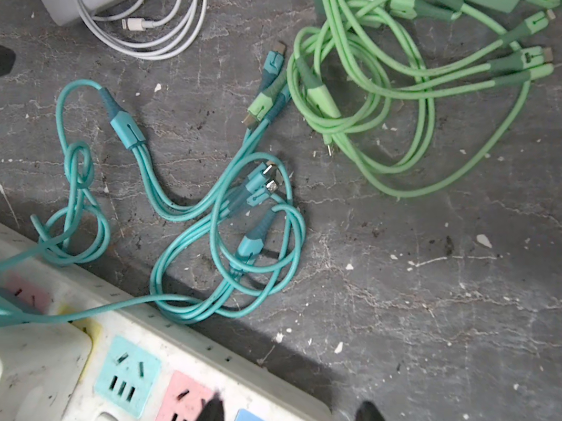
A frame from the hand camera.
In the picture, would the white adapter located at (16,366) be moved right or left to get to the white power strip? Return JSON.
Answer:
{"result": "right"}
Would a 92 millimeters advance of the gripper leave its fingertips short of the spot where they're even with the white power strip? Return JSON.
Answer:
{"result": false}
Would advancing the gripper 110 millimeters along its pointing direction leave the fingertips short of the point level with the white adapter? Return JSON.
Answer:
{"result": false}
